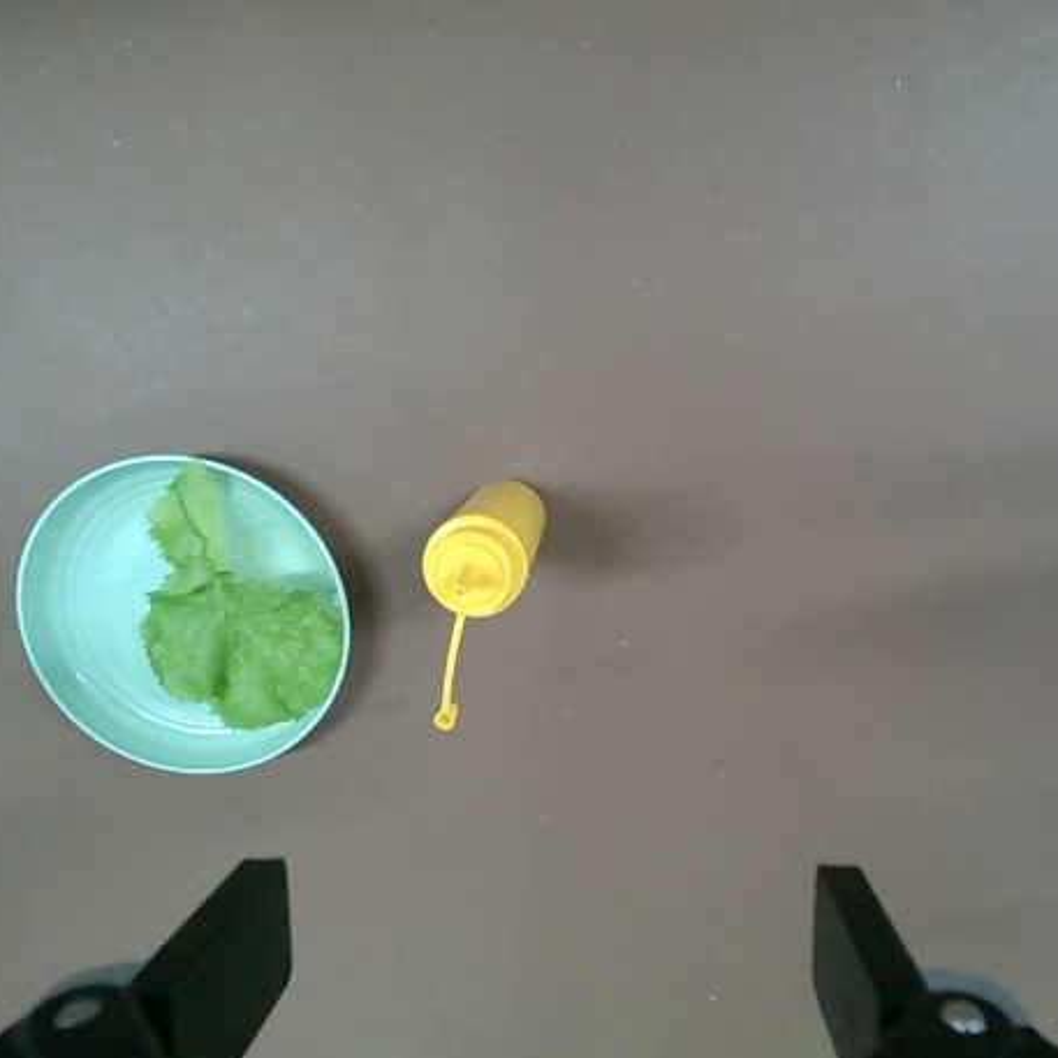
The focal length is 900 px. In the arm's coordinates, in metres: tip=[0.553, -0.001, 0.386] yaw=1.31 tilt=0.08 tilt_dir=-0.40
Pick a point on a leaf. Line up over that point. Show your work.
Leaf: at (232, 640)
Spot straight below the gripper: (602, 531)
Gap right in the image ≈ -0.227 m
Gap up in the image ≈ -0.063 m
Image right, in the arm's axes = (cos(yaw), sin(yaw)) = (cos(1.31), sin(1.31)) = (0.258, 0.966)
Image up, in the arm's axes = (-sin(yaw), cos(yaw)) = (-0.966, 0.258)
Move = gap right · image right + gap up · image up = -0.227 · (0.258, 0.966) + (-0.063) · (-0.966, 0.258) = (0.002, -0.236) m
New position = tip + move = (0.553, -0.001) + (0.002, -0.236) = (0.555, -0.237) m
Distance to move = √(0.002² + (-0.236)²) = 0.236 m
Already lined up (within 0.02 m)? 0.236 ≥ 0.02, so no
